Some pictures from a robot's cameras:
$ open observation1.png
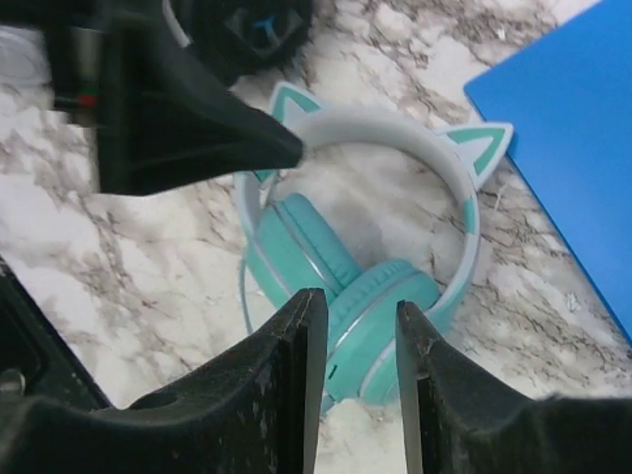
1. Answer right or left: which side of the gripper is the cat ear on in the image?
Right.
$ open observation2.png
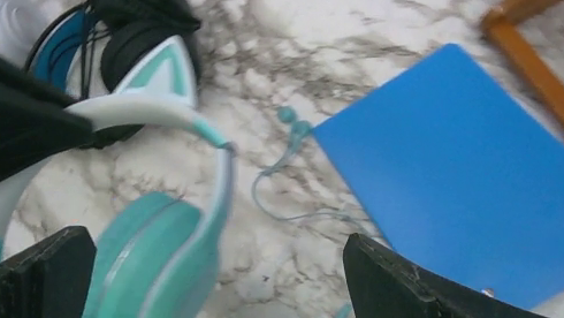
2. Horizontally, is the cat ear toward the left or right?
Left.
